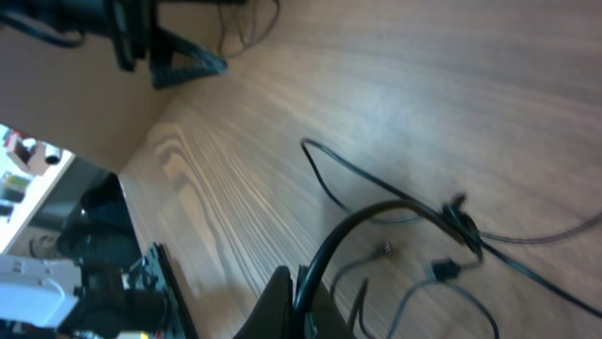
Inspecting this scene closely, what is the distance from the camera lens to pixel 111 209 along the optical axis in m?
1.959

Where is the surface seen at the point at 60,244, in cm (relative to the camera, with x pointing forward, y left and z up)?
(209.3, 164.4, -52.3)

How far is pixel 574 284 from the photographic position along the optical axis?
0.781ft

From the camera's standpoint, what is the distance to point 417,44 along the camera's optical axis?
42.6 centimetres

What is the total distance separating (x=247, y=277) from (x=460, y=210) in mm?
293

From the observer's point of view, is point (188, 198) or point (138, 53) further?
point (188, 198)

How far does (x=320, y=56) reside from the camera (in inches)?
21.44

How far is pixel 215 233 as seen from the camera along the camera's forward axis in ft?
1.708

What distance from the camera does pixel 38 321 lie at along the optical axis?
0.336 m

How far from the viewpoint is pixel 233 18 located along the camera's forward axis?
0.842 metres

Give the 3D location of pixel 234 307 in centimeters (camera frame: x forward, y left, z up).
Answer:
(43.1, 9.0, -19.7)

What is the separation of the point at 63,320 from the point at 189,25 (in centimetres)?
72.8

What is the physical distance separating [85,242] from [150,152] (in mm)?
1705

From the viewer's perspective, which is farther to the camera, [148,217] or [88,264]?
[148,217]

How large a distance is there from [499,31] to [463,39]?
0.127ft

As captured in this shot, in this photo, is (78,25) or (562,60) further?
(562,60)

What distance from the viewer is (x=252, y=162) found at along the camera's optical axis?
1.760 feet
